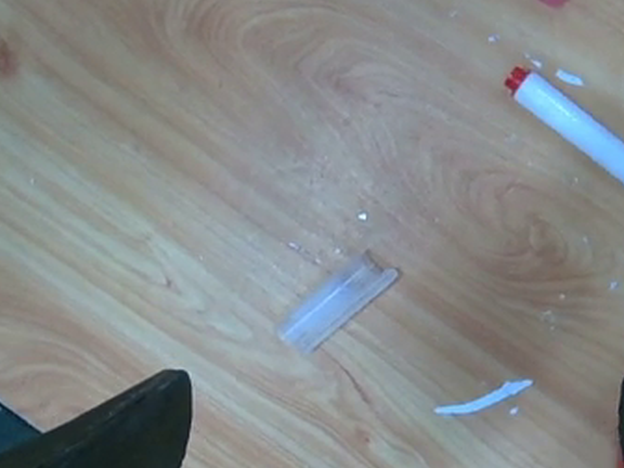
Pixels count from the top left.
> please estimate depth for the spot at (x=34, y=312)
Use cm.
28.3
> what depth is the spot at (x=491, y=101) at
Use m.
0.226
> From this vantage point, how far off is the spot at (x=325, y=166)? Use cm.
24.4
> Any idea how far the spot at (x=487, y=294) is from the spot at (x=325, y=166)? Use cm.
6.8
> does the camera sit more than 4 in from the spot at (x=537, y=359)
Yep.
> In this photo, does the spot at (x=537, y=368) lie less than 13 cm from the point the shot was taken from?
Nope.
